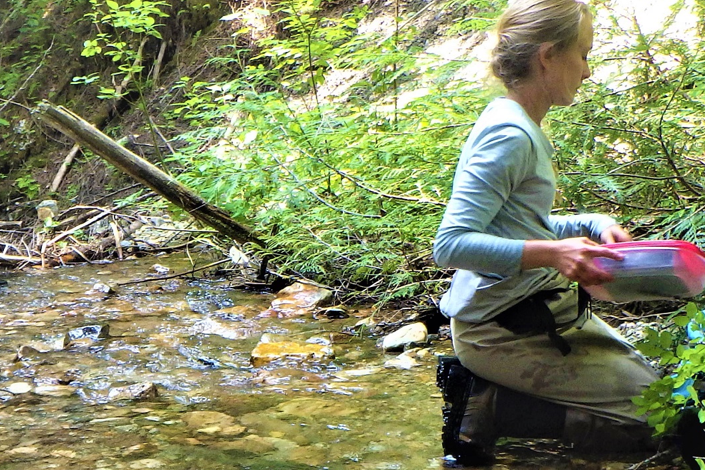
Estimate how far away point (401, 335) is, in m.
4.852
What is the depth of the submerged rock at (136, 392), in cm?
412.1
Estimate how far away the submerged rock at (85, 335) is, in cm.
535.9
